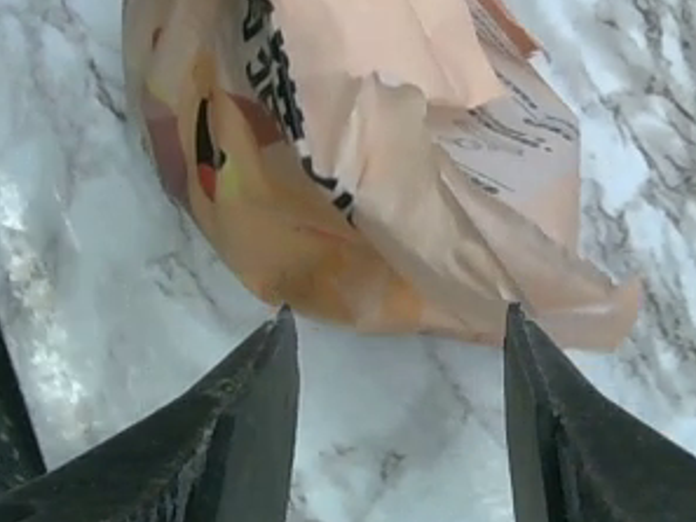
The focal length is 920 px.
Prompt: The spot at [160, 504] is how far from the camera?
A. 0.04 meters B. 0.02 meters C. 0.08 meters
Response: C

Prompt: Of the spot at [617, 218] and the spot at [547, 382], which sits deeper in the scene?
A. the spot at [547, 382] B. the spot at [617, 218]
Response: B

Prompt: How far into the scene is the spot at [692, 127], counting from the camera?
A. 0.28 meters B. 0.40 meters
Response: B

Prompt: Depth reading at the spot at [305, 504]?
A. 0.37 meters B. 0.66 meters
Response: A

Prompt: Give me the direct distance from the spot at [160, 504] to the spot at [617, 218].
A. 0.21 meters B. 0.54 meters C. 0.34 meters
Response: C

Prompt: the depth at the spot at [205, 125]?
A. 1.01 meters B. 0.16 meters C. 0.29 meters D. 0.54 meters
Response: C

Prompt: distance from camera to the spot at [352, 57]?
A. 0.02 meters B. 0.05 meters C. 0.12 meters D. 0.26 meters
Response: D

